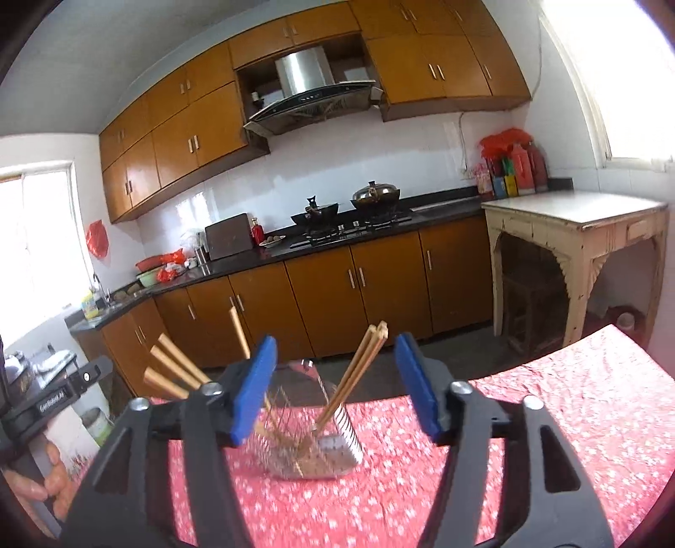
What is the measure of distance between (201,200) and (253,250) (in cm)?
71.9

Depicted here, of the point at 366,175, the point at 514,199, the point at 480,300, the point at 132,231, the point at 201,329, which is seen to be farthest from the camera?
the point at 132,231

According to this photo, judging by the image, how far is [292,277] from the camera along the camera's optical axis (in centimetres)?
145.4

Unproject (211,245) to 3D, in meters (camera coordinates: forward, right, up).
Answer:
(1.978, -1.043, 0.245)

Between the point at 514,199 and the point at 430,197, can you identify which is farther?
the point at 430,197

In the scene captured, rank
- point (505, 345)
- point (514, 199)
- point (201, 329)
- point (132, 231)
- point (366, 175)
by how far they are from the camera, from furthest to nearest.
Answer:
point (132, 231), point (366, 175), point (201, 329), point (505, 345), point (514, 199)

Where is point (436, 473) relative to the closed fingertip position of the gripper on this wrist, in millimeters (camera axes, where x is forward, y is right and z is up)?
(120, 132, -227)

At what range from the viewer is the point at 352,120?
167.8 centimetres

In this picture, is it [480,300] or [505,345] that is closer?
[505,345]

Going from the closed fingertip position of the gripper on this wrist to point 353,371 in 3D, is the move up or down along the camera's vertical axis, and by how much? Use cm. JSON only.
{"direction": "down", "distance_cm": 6.1}

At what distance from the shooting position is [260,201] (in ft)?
6.30

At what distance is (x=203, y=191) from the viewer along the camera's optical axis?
1.94 metres

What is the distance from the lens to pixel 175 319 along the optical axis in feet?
5.41

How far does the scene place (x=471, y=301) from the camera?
55.56 inches

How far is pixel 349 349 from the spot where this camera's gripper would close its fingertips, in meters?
1.51

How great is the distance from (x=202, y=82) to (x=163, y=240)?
151.9 cm

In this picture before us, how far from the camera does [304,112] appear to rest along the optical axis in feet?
4.70

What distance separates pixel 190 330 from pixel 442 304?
5.642 feet

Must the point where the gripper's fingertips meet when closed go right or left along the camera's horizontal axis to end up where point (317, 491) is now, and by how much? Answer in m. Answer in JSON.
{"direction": "left", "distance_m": 0.027}

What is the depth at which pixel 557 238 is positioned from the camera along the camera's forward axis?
611mm

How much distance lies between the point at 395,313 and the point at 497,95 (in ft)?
5.37

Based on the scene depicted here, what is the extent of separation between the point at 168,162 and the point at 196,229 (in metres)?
0.68

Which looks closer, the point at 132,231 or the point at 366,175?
the point at 366,175

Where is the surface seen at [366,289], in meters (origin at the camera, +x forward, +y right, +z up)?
(1.439, 0.170, -0.080)

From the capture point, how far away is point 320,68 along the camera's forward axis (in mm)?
1305

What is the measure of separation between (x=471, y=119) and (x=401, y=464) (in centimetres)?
217.9

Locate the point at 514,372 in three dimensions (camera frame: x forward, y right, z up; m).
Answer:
(0.369, 0.328, -0.179)
